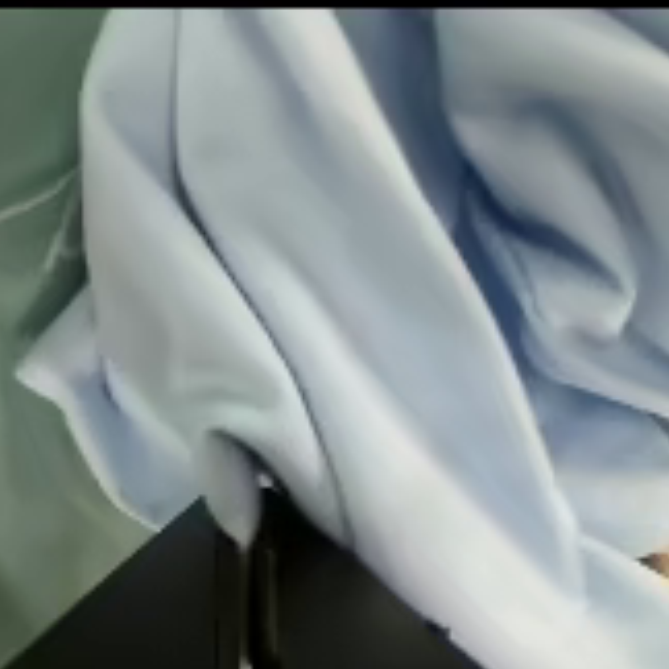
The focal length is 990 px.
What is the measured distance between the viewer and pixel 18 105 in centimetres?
15.0

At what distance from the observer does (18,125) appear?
5.98 inches

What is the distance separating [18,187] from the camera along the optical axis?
0.514 ft

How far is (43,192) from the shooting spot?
16.1 cm

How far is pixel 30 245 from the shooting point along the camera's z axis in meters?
0.164

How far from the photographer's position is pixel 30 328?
172 mm

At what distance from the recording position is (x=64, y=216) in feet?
0.545

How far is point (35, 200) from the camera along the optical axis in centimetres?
16.0
